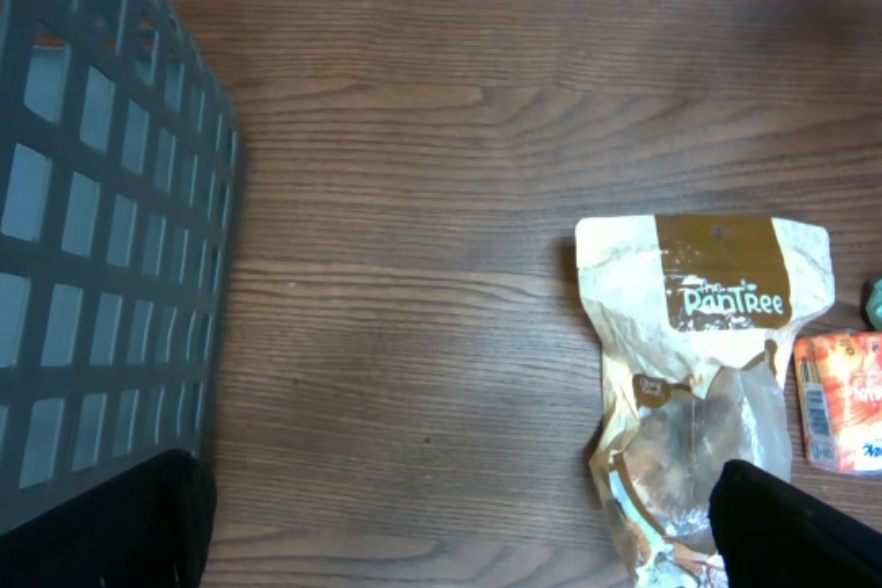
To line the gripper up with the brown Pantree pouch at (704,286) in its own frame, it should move 12.8 centimeters to the right and 4.4 centimeters down.
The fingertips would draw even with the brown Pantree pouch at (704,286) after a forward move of 17.8 centimeters.
